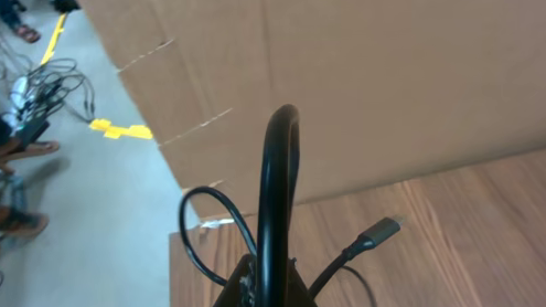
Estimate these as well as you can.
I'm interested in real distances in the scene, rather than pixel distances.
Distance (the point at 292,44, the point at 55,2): 333 cm
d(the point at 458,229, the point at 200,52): 47 cm
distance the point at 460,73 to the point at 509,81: 9 cm
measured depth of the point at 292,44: 36 cm
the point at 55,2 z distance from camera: 291 cm
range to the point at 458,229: 55 cm
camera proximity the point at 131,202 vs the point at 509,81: the point at 509,81
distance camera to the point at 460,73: 45 cm
